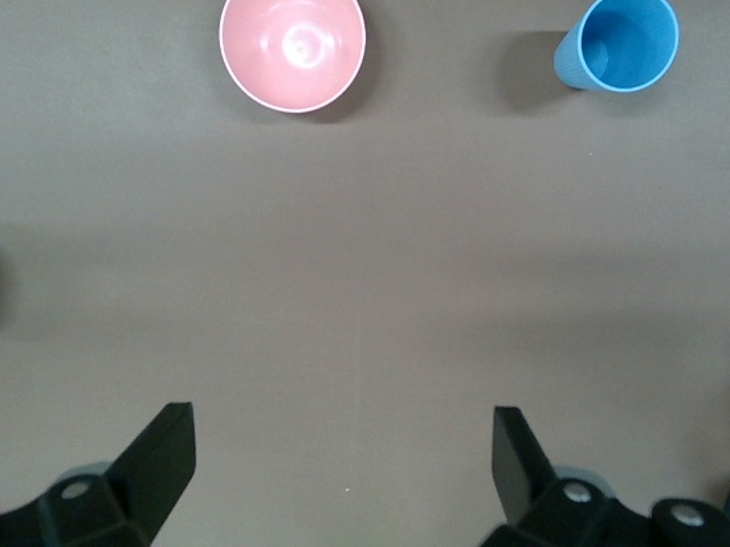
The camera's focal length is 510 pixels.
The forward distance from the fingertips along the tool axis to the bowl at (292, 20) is 14.6 inches.
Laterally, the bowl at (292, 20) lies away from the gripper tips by 3.0 inches to the left.
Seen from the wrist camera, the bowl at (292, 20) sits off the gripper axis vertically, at 8.9 inches up.
